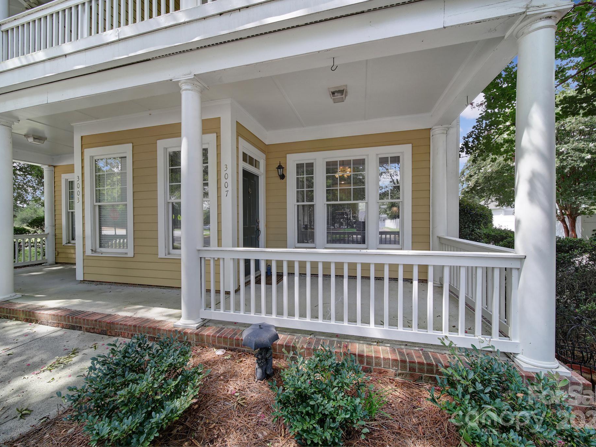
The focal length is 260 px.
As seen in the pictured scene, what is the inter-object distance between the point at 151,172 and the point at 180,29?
252cm

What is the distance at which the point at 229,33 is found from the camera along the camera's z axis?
2.39m

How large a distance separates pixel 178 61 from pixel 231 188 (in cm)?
168

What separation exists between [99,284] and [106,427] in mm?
4304

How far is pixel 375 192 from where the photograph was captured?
4.76 metres

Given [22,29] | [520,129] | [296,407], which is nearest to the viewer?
[296,407]

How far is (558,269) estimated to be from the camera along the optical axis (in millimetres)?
2917

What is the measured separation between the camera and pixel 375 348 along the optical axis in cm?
225

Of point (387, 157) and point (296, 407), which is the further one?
point (387, 157)

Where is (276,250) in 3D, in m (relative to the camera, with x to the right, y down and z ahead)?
(-0.22, 0.28, 2.68)

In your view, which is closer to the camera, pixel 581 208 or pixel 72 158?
pixel 72 158

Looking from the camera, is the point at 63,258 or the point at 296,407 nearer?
the point at 296,407

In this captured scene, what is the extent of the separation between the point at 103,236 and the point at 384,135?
5.48 m

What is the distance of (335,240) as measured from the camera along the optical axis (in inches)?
198

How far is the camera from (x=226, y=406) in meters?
1.78

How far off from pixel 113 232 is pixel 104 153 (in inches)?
55.1

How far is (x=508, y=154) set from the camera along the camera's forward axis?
4.70 meters

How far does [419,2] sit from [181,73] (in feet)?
7.40

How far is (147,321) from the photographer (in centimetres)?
289

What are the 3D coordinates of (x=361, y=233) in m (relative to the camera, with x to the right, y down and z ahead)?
(1.21, 0.20, 4.90)

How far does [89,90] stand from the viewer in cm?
302

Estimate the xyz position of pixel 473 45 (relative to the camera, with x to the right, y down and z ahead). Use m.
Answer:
(1.79, -1.81, 2.61)

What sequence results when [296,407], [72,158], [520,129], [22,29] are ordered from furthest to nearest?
1. [72,158]
2. [22,29]
3. [520,129]
4. [296,407]
